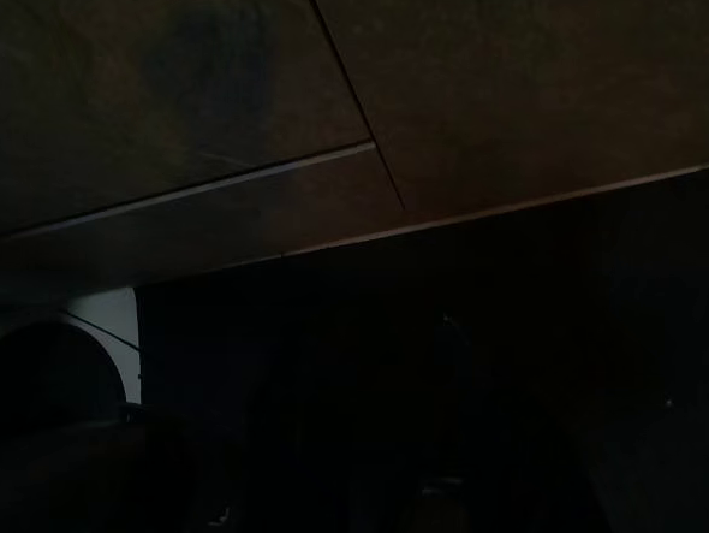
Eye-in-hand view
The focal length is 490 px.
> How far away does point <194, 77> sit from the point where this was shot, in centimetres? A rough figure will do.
Estimated at 27 centimetres.
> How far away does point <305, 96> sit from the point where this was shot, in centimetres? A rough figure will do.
Estimated at 30 centimetres.
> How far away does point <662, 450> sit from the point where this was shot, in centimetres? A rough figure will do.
Estimated at 50 centimetres.
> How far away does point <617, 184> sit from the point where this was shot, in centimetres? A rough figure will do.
Estimated at 55 centimetres.
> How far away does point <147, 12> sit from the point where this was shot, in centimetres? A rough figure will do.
Estimated at 22 centimetres.
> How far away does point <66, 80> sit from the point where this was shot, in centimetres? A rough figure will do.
Estimated at 25 centimetres.
